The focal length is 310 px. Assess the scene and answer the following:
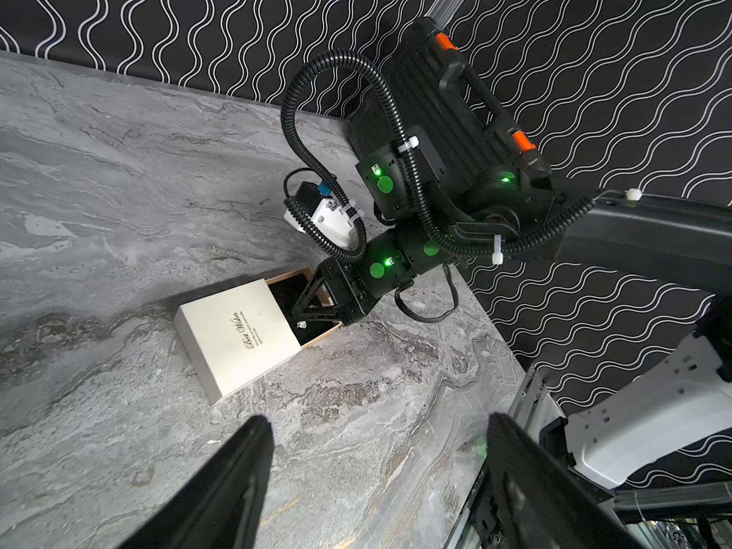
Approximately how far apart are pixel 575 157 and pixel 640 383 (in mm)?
427

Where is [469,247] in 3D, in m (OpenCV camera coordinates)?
(0.088, -0.022, 0.254)

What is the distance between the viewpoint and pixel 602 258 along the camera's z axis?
0.797 feet

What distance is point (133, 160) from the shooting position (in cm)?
38.7

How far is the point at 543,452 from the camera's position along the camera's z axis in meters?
0.074

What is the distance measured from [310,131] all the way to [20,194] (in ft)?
1.525

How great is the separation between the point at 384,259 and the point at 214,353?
0.596ft

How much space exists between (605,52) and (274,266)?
671 mm

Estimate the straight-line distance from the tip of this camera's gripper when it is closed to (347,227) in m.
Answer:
0.218

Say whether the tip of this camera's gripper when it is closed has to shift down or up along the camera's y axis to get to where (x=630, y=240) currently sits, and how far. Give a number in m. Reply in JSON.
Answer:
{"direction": "up", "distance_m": 0.071}

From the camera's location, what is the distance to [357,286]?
321 millimetres

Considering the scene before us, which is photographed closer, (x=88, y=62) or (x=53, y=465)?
(x=53, y=465)

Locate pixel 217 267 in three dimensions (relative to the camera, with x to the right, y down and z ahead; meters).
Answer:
(-0.180, -0.008, 0.384)

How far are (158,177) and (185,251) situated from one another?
0.105 metres

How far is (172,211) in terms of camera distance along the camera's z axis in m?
0.385

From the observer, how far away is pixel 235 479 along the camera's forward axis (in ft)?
0.256

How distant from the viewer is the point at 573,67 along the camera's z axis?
1.793 ft

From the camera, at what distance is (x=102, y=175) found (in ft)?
1.173

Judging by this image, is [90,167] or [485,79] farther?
[485,79]

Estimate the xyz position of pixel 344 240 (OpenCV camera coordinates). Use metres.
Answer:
(-0.020, -0.031, 0.293)

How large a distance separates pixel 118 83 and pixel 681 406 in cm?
75.4

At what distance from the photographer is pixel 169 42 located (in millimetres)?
468

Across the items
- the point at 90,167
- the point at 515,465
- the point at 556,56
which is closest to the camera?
the point at 515,465

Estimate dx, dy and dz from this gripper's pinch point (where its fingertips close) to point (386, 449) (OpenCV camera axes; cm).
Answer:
(2.2, 16.0, 29.9)

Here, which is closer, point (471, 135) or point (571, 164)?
point (471, 135)

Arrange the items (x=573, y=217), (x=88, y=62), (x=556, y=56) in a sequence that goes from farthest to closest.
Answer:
(x=556, y=56), (x=88, y=62), (x=573, y=217)

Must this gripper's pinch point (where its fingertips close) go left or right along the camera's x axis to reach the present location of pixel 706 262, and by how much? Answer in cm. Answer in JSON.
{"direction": "right", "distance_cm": 25.7}
